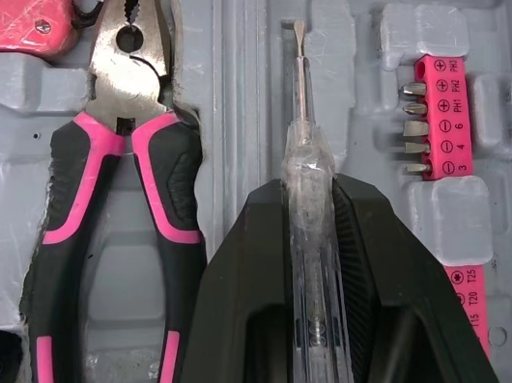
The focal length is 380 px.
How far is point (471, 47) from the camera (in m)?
0.143
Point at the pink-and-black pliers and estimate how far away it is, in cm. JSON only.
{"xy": [131, 51], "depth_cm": 12.6}
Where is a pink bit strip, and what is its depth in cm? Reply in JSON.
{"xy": [105, 143], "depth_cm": 11.6}
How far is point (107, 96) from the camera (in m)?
0.120
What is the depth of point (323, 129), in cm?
12.2
